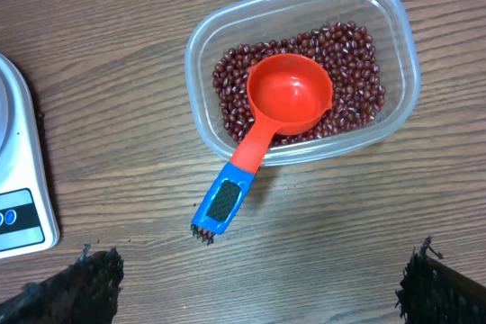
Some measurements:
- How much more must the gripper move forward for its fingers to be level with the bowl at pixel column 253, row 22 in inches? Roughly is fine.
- 7 inches.
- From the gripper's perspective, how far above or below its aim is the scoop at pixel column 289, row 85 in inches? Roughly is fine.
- Up by 1 inch.
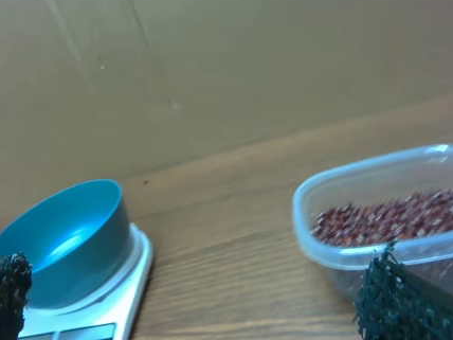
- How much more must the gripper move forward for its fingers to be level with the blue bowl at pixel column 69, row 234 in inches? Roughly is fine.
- 11 inches.
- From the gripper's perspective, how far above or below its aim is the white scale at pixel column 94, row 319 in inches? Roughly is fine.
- Down by 9 inches.
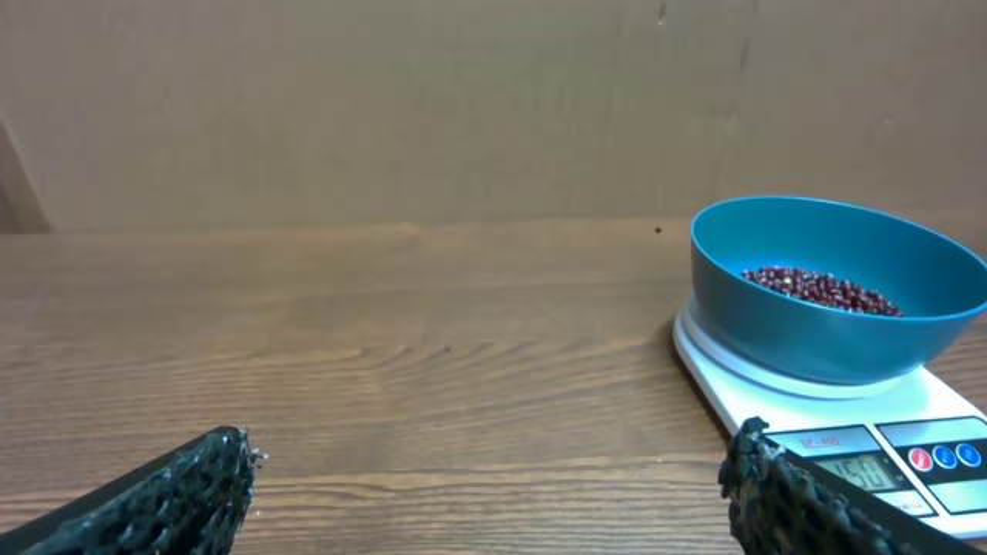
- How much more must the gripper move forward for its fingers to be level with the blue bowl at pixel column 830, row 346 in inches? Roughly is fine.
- 6 inches.
